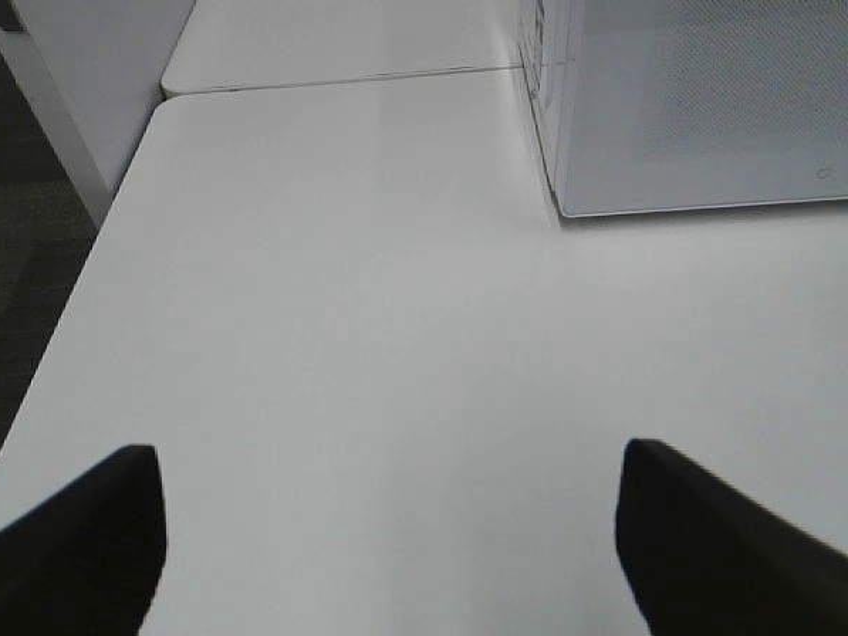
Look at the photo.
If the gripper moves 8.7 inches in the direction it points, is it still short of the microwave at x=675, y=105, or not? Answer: Yes.
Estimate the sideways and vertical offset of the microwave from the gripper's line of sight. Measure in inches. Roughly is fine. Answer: 7 inches right and 1 inch up, then it's aligned.
